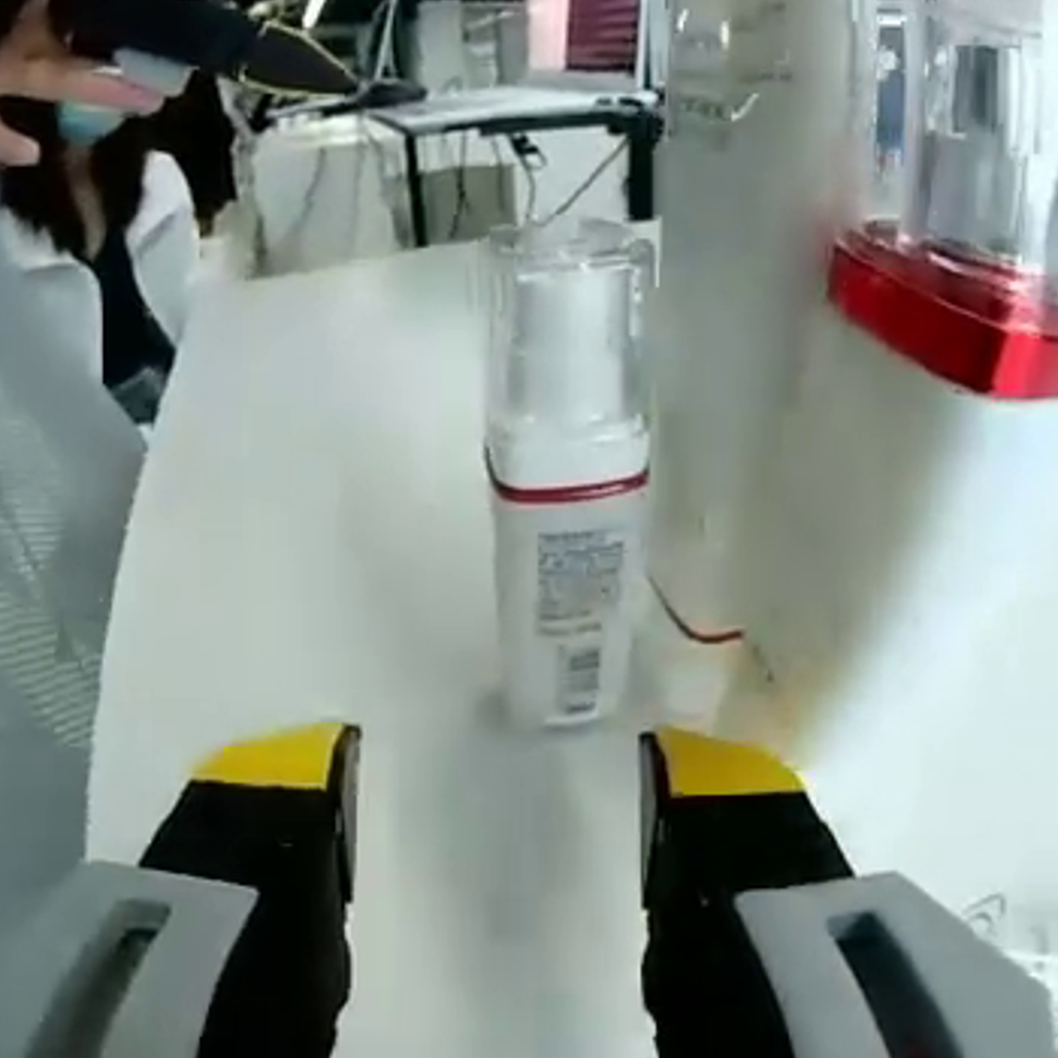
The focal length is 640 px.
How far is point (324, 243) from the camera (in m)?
1.822
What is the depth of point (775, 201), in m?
0.090
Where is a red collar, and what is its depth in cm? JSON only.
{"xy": [977, 324], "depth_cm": 5.6}
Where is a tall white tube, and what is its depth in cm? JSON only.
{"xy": [745, 258], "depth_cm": 10.0}
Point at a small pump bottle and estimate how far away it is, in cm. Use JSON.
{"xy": [566, 479], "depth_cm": 10.9}
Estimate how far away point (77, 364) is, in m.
0.281
